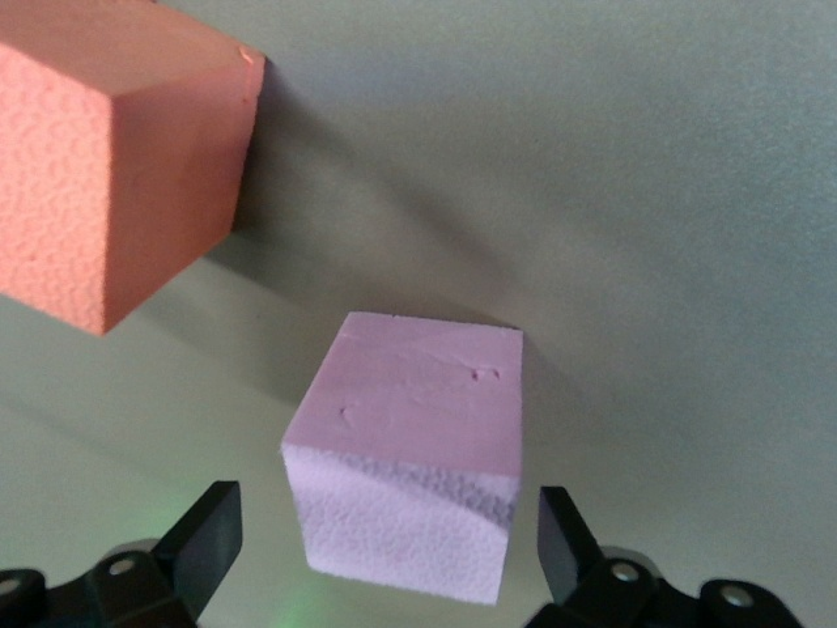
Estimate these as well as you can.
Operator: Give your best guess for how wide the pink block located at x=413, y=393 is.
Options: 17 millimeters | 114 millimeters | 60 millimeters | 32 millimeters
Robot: 60 millimeters
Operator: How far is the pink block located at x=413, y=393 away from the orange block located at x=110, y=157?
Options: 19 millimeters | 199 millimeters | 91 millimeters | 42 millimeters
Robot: 91 millimeters
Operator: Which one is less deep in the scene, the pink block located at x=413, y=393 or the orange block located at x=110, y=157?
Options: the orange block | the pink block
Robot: the orange block
